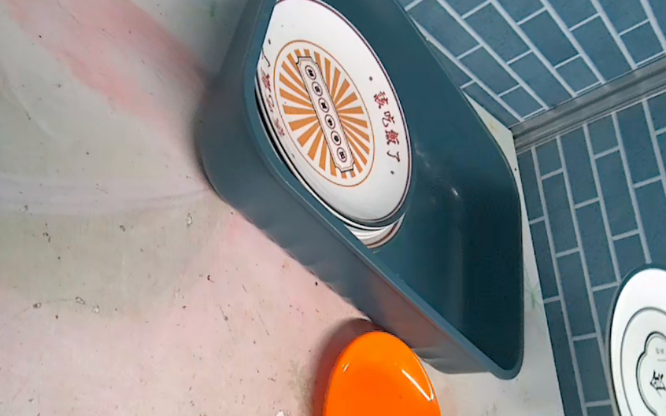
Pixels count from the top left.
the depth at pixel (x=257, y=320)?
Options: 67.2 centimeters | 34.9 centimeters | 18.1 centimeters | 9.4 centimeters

34.9 centimeters

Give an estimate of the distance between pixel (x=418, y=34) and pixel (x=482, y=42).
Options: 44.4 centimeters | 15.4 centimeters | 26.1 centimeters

26.1 centimeters

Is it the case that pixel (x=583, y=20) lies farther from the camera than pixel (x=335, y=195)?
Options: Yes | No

Yes

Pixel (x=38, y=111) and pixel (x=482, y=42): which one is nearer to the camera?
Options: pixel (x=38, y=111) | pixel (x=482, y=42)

pixel (x=38, y=111)

